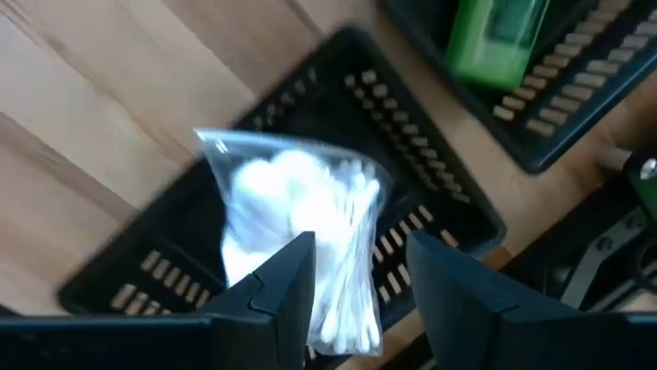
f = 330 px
To center on the small green bottle, the arm must translate right.
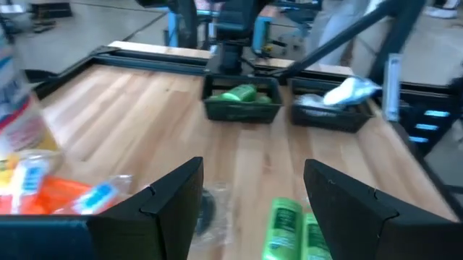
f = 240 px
To center on the green bottle located at (x=282, y=246), the arm must translate right.
